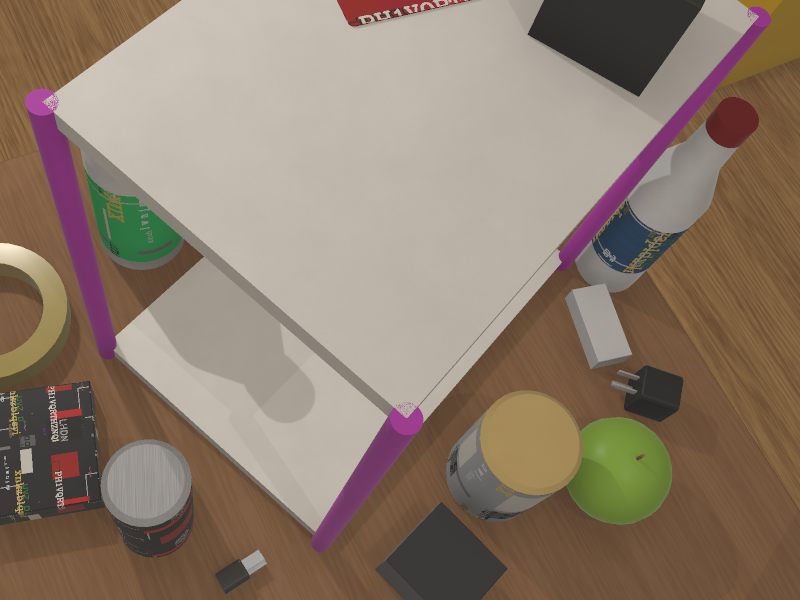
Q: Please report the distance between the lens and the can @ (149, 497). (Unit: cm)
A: ~56.2 cm
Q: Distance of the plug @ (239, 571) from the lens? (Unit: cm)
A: ~67.0 cm
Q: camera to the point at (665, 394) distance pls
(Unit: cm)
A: ~76.2 cm
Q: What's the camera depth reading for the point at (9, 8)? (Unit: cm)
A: ~164.7 cm
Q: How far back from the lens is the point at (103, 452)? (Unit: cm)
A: ~69.9 cm
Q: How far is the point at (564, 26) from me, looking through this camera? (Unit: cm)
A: ~48.3 cm
